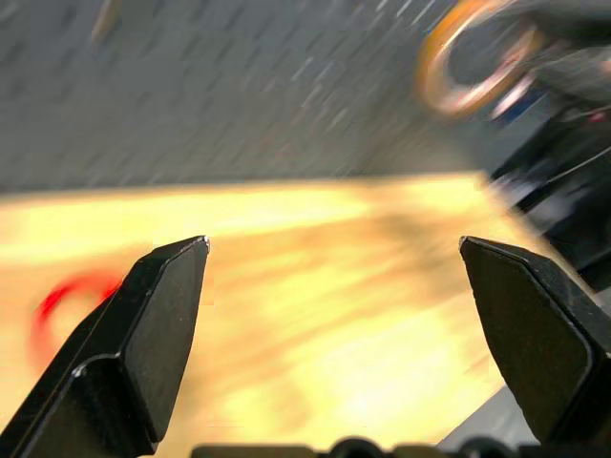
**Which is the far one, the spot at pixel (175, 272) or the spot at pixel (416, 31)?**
spot at pixel (416, 31)

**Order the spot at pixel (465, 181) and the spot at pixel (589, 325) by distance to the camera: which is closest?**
spot at pixel (589, 325)

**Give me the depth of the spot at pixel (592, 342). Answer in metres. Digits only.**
0.06

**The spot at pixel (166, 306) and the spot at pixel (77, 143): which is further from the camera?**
spot at pixel (77, 143)

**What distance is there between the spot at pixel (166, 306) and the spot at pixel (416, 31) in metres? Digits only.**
0.37

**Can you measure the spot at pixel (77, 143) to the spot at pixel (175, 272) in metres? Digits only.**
0.26

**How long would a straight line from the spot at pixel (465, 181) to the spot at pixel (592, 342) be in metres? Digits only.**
0.66

